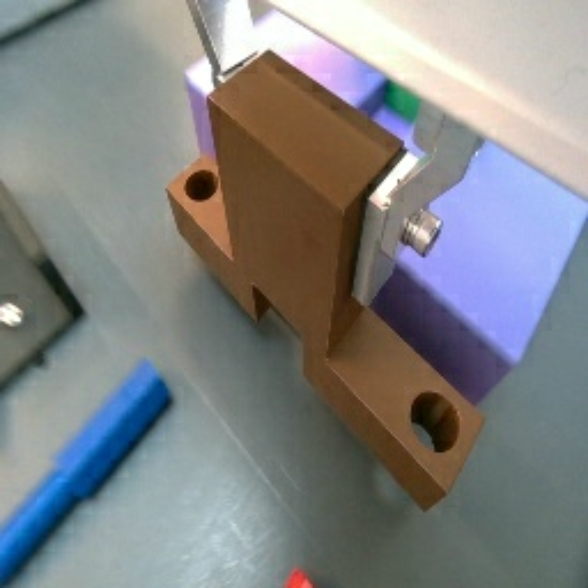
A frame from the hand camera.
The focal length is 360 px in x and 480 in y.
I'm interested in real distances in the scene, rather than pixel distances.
The direct distance between the spot at (350, 455) and the spot at (373, 570) works out to 4.1 cm.
The direct distance between the spot at (465, 547) and the spot at (104, 120) works out to 34.0 cm.
The direct distance between the spot at (292, 132) and the spot at (88, 288) works out to 17.8 cm.
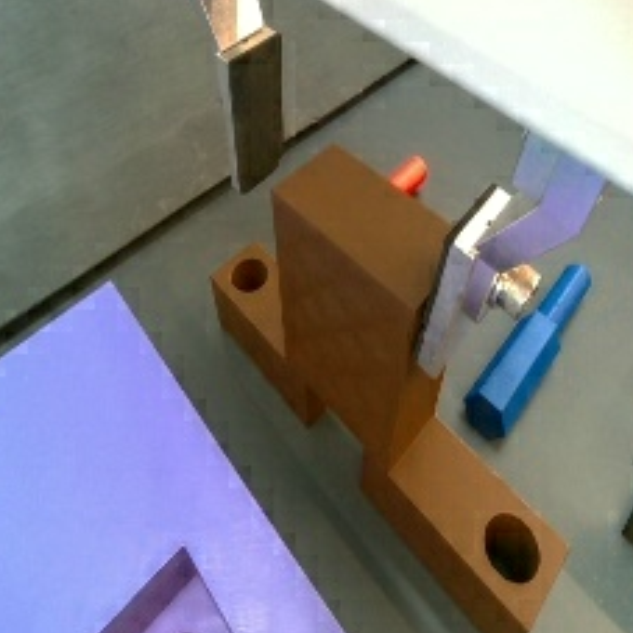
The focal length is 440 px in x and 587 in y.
The direct distance between the spot at (525, 366) and the spot at (522, 631) works out to 9.3 cm.
The direct distance between the spot at (157, 336) and the spot at (341, 352) works out to 13.4 cm.
The direct distance between the spot at (107, 29) and the spot at (333, 425) works out to 22.9 cm.
